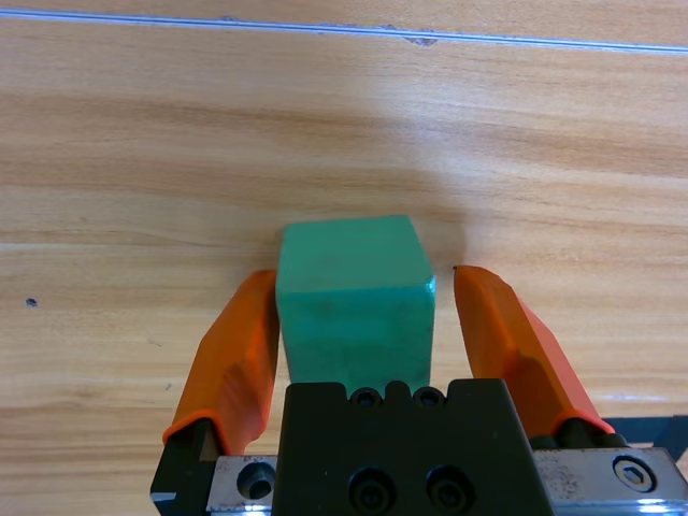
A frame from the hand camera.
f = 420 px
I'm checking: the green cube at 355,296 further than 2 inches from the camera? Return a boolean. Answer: True
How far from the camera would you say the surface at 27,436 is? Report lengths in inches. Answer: The surface at 27,436 has a depth from the camera of 7.2 inches.
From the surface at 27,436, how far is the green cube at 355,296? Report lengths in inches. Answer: Taking depth into account, the surface at 27,436 and the green cube at 355,296 are 6.9 inches apart.
